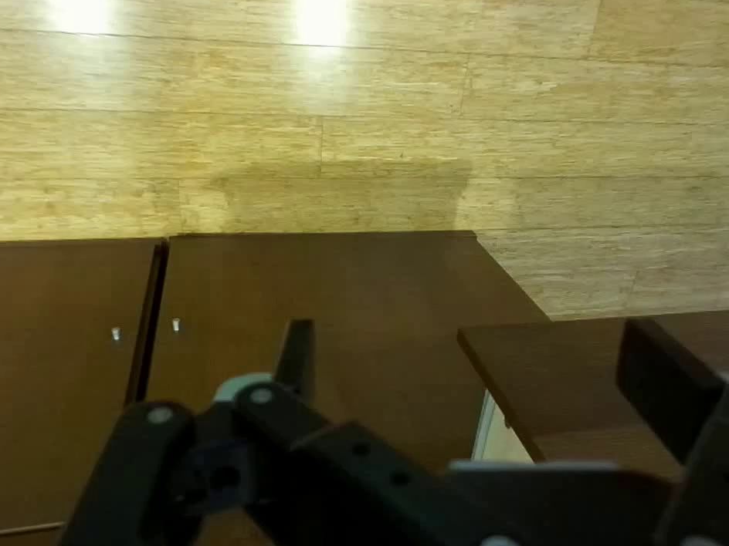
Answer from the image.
Query: Between the point at <371, 214> and the point at <411, 41>, what's the distance?
A. 40 millimetres B. 379 millimetres C. 179 millimetres D. 85 millimetres
Result: B
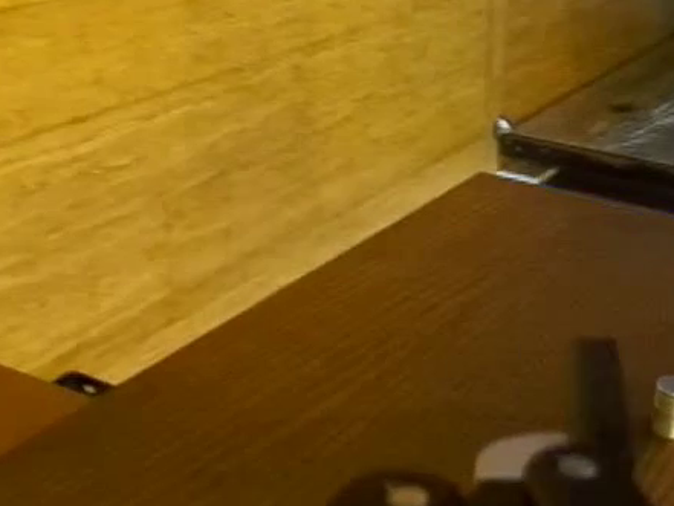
Query: Between the point at <489, 162> and the point at <300, 228>, what's the distance?
A. 965 millimetres B. 598 millimetres
Result: B
